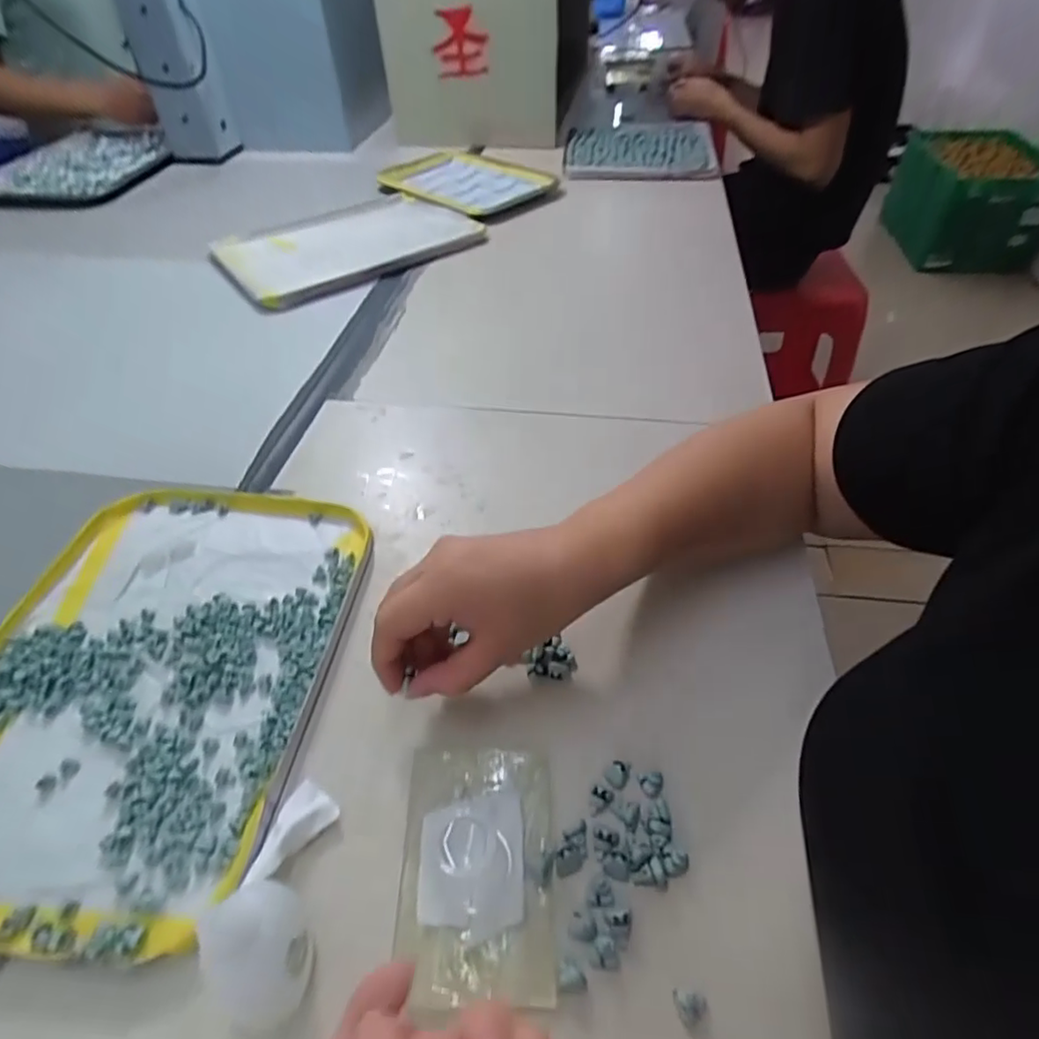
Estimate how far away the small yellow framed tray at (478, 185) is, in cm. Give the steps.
Opposite edges: (378, 175), (558, 186)
True size ≈ 27.7 cm
Apparent size = √((558 − 378)² + (186 − 175)²) = 180 px
Focal length ≈ 590 px
Depth = focal length × true size / apparent size = 590 × 27.7 / 180 = 90.8 cm
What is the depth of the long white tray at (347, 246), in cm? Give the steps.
Opposite edges: (229, 282), (473, 219)
True size ≈ 32.9 cm
Apparent size = √((473 − 229)² + (282 − 219)²) = 252 px
Depth = focal length × true size / apparent size = 590 × 32.9 / 252 = 77.0 cm
